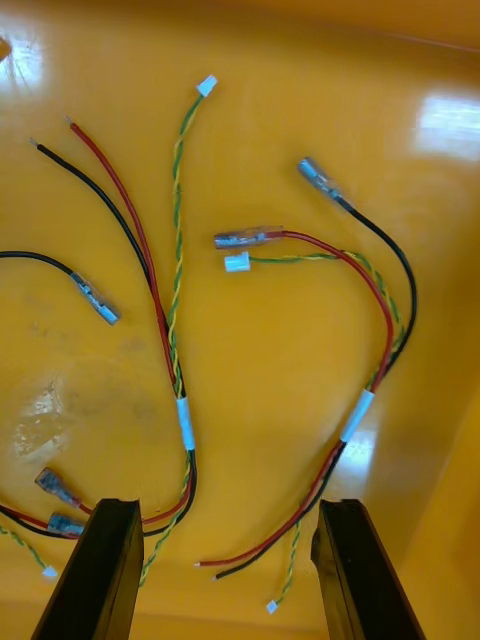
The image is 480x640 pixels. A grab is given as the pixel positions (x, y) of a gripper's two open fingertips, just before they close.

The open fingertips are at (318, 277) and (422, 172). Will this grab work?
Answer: Yes

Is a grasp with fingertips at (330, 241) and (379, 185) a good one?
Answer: Yes

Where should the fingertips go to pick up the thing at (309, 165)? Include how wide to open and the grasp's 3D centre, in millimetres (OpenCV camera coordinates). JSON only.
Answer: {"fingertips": [[300, 271], [407, 142]], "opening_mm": 51, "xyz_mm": [38, -35, 127]}

